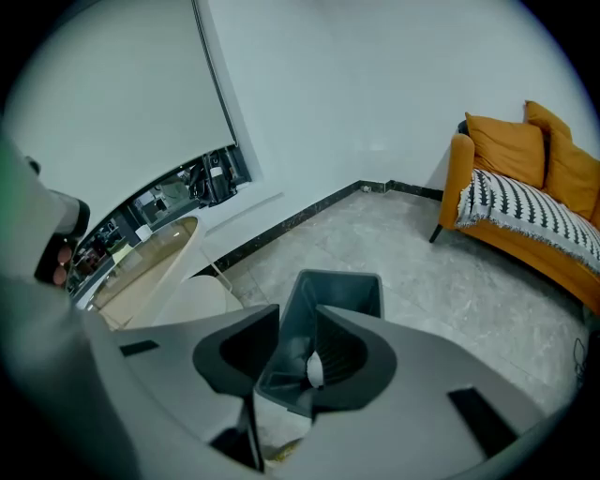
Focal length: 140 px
**Question:** The point at (x=222, y=307) is how far from the bin at (x=339, y=293)? (in mm) Roughly is fine.
**Answer:** 360 millimetres

**Question:** Find the distance between the point at (x=271, y=207) and the camera. (in mm) Roughly is fine.
**Answer:** 877 millimetres

**Question:** How far away does the point at (x=222, y=307) sit from the point where this was shot? (in mm) Roughly is fine.
**Answer:** 396 millimetres

